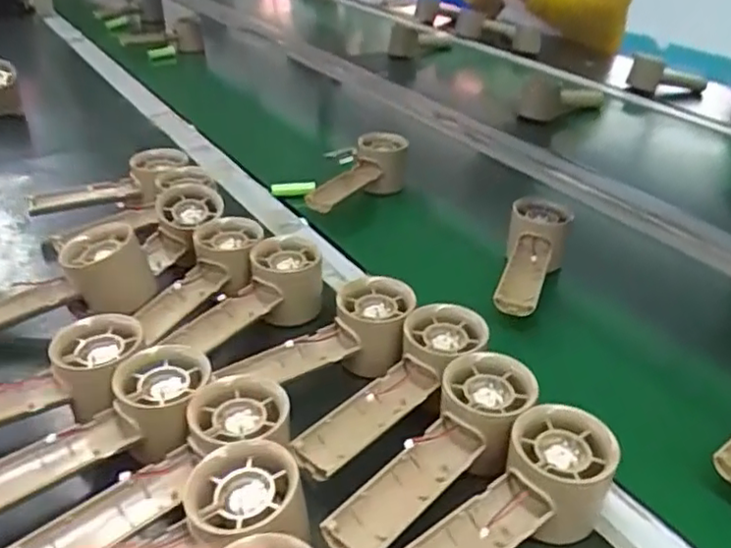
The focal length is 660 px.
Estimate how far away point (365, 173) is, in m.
0.689
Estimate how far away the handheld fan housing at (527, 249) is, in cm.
58.8
